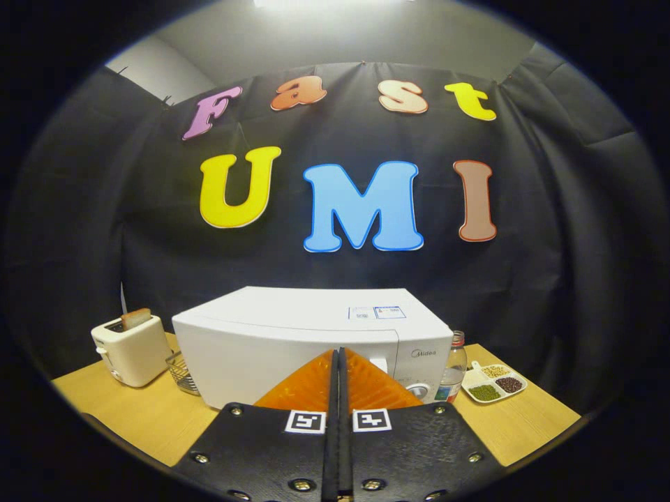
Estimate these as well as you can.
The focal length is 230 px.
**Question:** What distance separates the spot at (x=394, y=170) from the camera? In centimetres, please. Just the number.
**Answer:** 59.5

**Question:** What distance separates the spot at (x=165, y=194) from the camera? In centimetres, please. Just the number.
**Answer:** 66.5

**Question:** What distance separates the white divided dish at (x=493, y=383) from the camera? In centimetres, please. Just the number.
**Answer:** 33.4

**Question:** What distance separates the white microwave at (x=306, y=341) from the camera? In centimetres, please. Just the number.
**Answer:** 23.6

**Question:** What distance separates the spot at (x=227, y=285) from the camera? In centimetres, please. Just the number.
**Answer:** 64.8

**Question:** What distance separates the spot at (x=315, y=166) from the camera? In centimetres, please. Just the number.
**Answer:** 62.5

